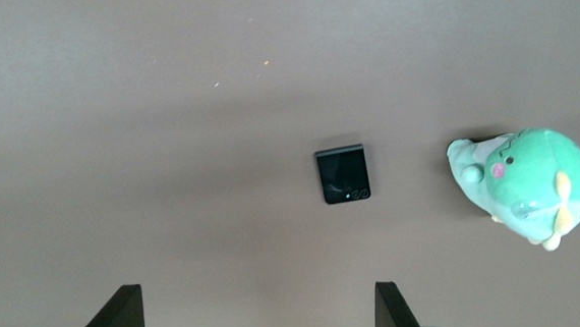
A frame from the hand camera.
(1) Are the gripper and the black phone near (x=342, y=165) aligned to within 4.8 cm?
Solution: no
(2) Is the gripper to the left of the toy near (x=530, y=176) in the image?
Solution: yes
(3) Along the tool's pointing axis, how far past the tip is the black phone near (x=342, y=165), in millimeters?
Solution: Estimated 425 mm.
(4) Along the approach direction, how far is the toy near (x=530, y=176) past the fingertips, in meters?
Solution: I'd say 0.245 m.
